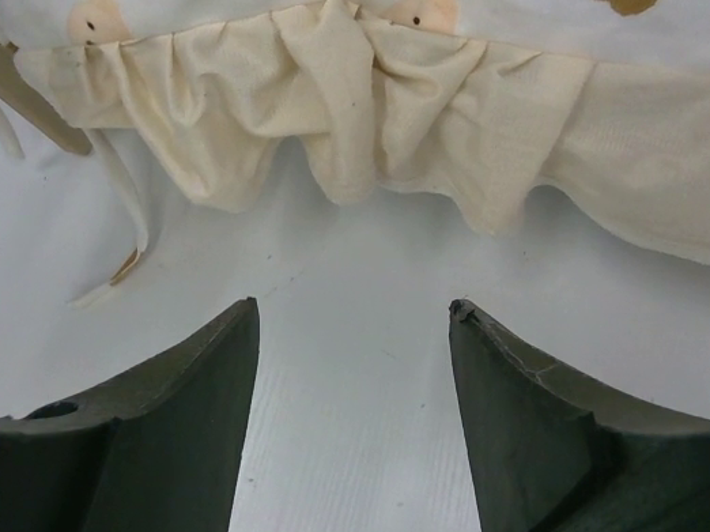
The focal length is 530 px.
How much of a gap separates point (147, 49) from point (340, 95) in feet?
0.263

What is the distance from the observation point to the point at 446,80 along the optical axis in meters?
0.182

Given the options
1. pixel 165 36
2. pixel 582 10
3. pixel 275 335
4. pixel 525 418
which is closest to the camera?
pixel 525 418

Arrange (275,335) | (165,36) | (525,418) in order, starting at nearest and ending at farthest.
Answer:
(525,418)
(165,36)
(275,335)

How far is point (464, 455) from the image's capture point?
298 mm

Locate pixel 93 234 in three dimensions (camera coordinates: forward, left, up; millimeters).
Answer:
(343, 169, 20)

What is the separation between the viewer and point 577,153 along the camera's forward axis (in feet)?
0.666

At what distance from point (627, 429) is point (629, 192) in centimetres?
17.2

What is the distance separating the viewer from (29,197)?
352mm

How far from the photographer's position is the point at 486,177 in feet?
0.636

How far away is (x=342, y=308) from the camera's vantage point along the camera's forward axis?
1.057 ft

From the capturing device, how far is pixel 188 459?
88 mm

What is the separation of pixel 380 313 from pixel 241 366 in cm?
19.9

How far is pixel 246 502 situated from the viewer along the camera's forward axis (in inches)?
11.72

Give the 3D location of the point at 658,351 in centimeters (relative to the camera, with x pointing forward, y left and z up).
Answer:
(30.5, -17.6, -5.0)

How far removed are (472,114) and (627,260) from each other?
19.0 centimetres

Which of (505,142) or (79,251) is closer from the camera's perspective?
(505,142)

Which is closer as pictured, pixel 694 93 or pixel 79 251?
pixel 694 93

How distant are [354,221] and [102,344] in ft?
0.562

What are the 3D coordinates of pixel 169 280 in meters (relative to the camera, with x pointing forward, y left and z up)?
(0.332, 0.116, -0.009)

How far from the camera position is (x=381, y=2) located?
19.4cm

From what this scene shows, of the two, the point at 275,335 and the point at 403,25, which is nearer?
the point at 403,25

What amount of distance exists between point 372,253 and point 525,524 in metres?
0.252
